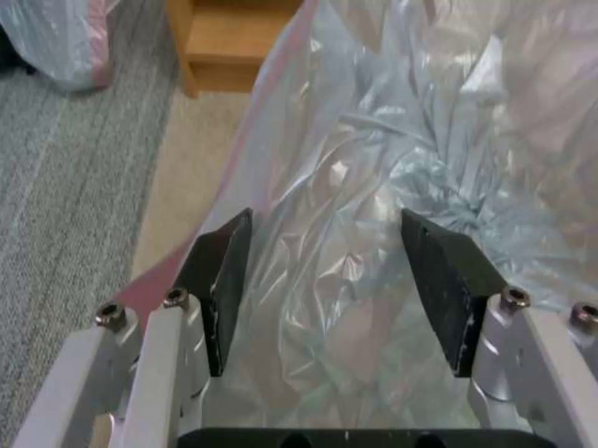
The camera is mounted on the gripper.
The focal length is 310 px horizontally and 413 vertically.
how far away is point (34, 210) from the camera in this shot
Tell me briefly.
Point (34, 210) sits 17.1 inches from the camera.
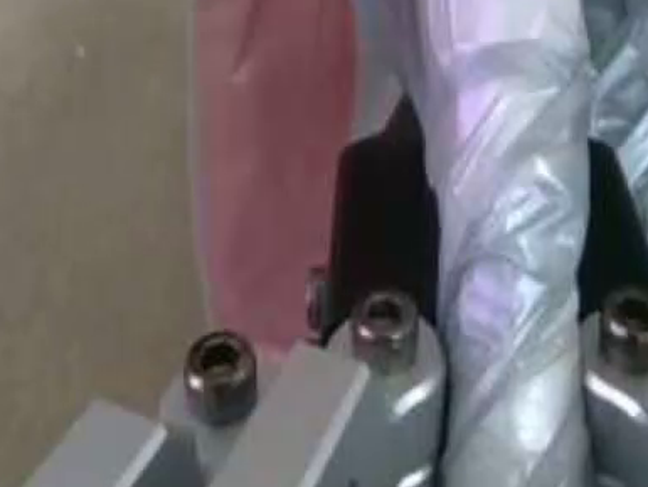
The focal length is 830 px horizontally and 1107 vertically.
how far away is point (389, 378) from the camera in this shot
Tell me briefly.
Point (389, 378) sits 3.9 inches from the camera.
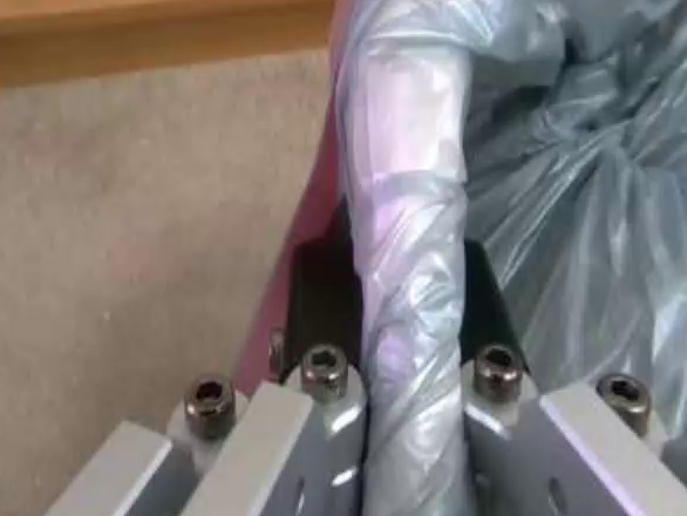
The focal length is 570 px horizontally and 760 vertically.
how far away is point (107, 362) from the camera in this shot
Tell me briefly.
Point (107, 362) sits 15.9 inches from the camera.
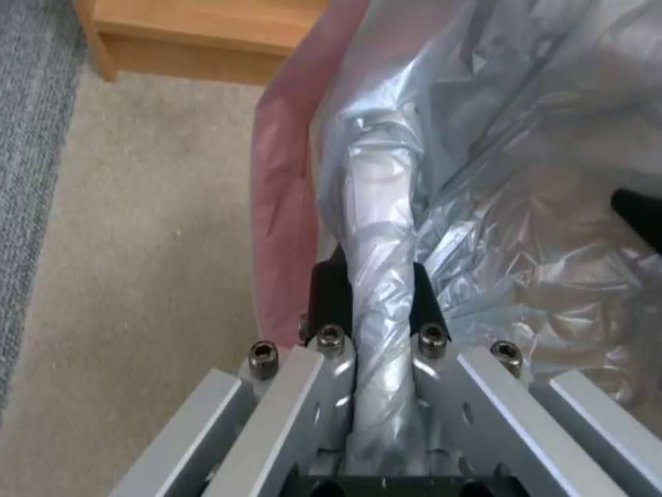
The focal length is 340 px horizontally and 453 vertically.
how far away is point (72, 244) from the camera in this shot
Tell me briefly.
Point (72, 244) sits 14.5 inches from the camera.
